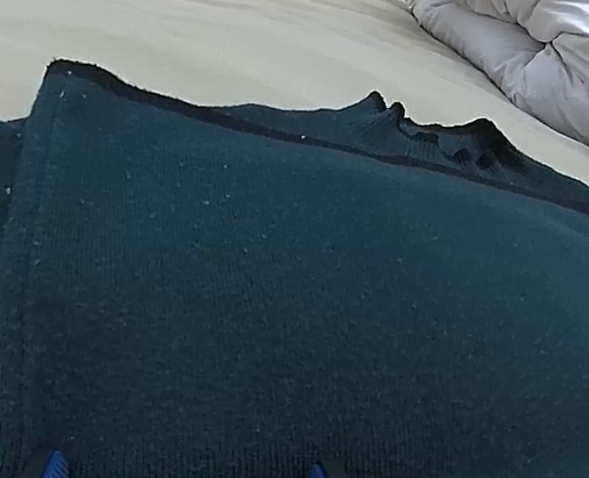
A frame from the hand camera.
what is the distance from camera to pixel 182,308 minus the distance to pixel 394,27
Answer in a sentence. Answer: Depth difference is -0.625 metres.
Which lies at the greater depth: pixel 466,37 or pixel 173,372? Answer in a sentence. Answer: That would be pixel 466,37.
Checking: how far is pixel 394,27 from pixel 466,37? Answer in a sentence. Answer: I get 0.110 metres.
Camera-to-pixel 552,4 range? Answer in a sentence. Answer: Pixel 552,4 sits about 0.534 metres away.
